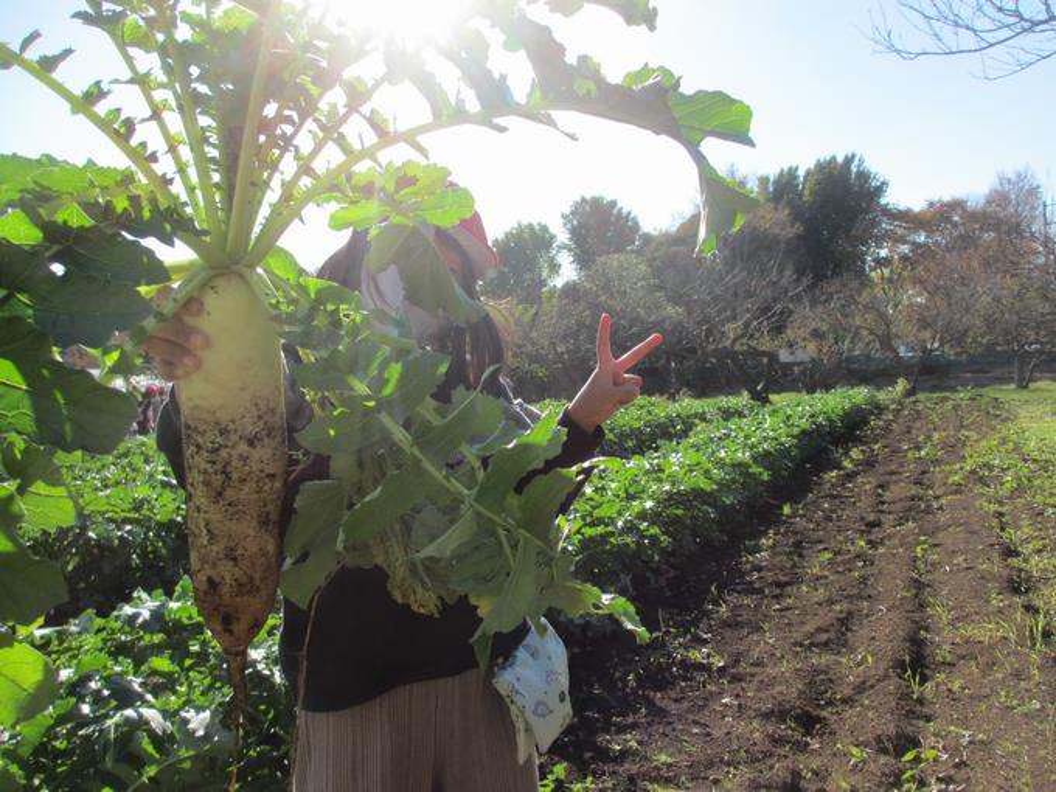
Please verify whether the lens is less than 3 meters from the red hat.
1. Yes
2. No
1
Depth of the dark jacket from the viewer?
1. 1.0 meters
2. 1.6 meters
2
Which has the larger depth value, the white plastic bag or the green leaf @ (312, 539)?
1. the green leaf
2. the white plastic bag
2
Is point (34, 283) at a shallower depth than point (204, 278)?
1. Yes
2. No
1
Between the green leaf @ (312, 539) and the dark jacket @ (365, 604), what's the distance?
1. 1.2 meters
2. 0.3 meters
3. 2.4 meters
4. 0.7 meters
2
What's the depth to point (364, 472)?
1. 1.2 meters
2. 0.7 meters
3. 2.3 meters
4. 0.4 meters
1
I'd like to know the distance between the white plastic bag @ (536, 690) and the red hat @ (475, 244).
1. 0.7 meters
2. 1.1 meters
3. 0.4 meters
1
